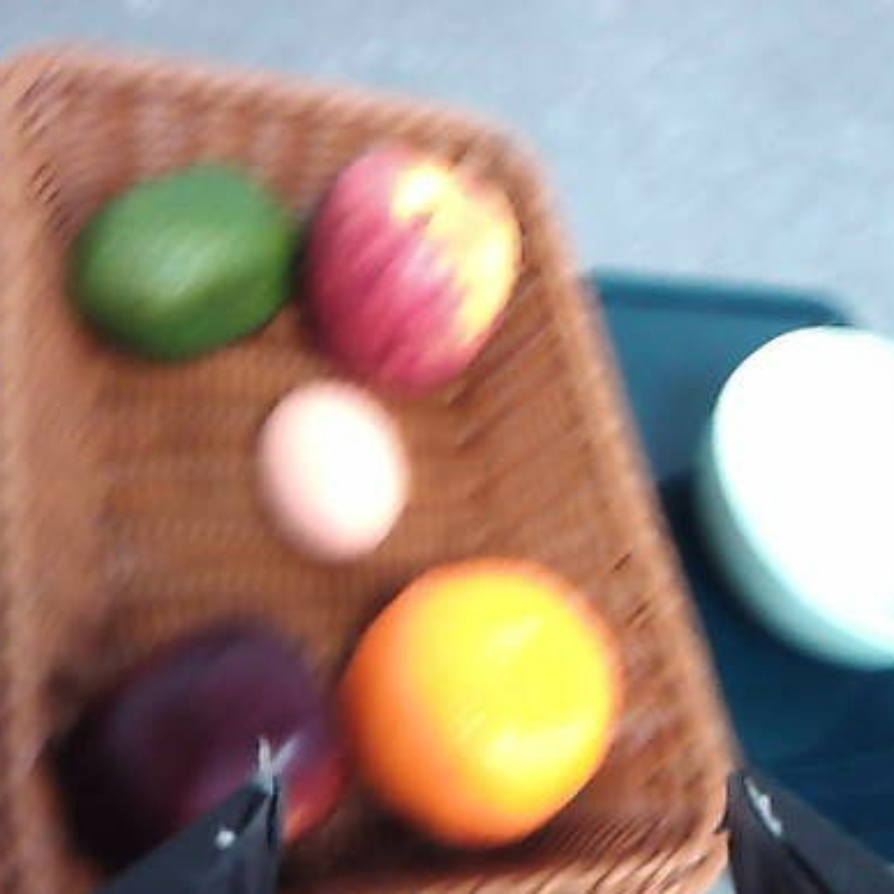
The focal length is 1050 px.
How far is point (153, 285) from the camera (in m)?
0.325
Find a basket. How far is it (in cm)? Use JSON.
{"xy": [21, 347], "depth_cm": 29.0}
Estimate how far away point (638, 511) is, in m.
0.339
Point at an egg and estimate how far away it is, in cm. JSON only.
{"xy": [331, 470], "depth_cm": 32.7}
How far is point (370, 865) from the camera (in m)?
0.305
